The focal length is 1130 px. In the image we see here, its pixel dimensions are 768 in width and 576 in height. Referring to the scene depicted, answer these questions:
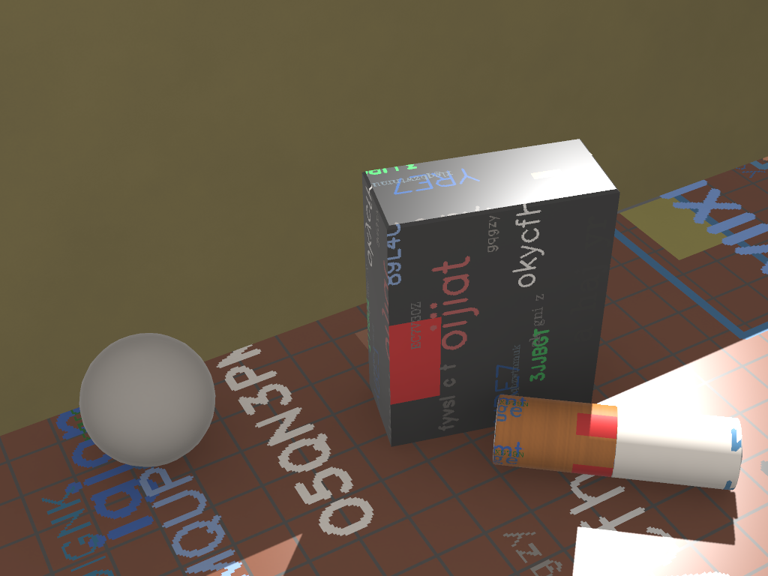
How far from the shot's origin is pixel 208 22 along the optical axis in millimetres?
507

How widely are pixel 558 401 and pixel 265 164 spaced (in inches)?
10.81

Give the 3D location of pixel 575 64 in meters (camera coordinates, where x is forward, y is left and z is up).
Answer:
(0.634, -0.108, 0.126)

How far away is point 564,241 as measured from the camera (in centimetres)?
31.2

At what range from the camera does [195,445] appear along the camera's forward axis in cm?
33.6

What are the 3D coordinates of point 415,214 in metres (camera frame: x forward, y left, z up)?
(0.299, -0.008, 0.020)

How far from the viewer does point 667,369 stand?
372 mm

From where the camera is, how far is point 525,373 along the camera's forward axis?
1.118ft

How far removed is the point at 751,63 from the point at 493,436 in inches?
17.72

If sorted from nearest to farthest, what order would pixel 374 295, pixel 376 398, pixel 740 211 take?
pixel 374 295
pixel 376 398
pixel 740 211

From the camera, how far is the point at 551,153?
32.1 cm

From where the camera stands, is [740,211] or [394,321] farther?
[740,211]

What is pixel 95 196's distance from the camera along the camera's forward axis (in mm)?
528

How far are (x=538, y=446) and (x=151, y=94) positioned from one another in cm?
27.4

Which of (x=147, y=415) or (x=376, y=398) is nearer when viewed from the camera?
(x=147, y=415)

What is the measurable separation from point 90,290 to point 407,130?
0.605 feet

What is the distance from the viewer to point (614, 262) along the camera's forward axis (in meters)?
0.418
